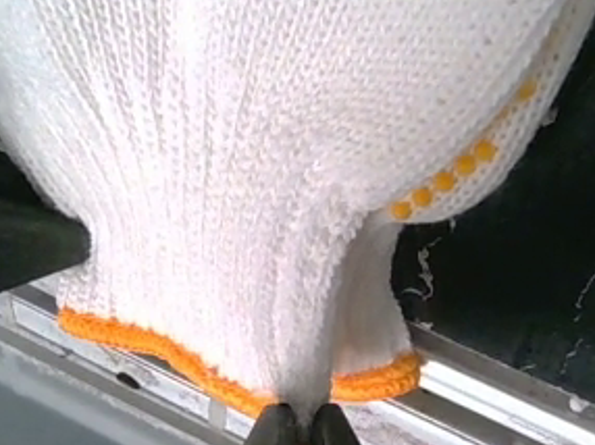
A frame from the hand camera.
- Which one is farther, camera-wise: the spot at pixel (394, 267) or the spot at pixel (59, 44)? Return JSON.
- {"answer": "spot at pixel (394, 267)"}
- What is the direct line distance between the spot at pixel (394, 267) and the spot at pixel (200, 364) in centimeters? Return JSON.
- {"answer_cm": 4.4}
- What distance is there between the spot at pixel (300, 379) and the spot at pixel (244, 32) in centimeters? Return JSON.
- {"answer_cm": 6.1}
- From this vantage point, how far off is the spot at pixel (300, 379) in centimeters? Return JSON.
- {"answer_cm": 14.5}
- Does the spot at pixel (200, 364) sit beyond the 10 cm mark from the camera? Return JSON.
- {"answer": true}
